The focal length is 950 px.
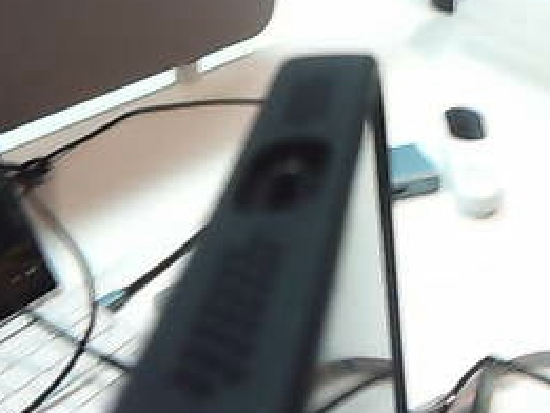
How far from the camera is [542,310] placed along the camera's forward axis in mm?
607

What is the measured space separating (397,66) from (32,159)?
1.088 ft

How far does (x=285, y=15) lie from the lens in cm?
98.6

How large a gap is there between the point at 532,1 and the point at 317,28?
0.236m

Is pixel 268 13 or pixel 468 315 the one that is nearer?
pixel 468 315

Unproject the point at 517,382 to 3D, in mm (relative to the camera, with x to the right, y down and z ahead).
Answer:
(142, 105, 557)

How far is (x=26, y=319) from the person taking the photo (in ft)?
2.025

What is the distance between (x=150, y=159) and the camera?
2.528ft

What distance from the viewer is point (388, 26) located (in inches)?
37.96

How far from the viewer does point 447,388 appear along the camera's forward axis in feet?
1.828

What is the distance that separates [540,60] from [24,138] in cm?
44.0

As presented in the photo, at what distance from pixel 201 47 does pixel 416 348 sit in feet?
1.256

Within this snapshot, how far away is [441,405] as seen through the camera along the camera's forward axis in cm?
52.2

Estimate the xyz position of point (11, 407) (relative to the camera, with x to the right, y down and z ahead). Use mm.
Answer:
(-139, 108, 558)

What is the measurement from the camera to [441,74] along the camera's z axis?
87.5cm

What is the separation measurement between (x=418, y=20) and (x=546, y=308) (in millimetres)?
451

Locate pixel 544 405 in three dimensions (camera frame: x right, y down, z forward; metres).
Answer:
(0.154, 0.116, 0.542)

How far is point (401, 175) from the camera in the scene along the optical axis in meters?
0.713

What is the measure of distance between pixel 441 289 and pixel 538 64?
1.012 ft
